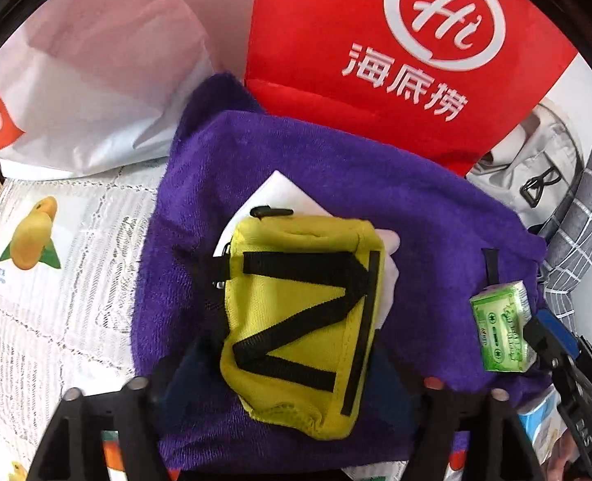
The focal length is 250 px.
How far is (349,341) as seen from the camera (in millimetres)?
102

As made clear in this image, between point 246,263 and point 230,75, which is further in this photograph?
point 230,75

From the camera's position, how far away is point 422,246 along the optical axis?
0.19 m

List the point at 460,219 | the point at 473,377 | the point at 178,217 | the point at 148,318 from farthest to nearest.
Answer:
the point at 460,219 > the point at 473,377 > the point at 178,217 > the point at 148,318

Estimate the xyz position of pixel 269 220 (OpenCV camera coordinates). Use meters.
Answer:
(-0.011, -0.009, 0.109)

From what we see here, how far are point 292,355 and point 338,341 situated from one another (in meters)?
0.02

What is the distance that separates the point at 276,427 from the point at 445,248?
0.641 feet

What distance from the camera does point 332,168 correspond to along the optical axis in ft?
0.58

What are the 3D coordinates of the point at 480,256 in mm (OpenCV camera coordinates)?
(189, 10, 207)

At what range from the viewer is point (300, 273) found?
11.0 cm

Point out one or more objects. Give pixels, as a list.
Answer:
- table cover [44,268]
- white plastic bag [97,88]

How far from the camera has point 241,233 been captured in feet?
0.37

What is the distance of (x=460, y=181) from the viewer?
197mm

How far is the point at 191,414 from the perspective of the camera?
88mm

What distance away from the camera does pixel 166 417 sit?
0.188 ft

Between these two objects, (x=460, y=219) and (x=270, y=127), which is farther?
(x=460, y=219)

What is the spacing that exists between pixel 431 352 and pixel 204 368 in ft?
0.51

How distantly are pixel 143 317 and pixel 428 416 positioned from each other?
116 millimetres
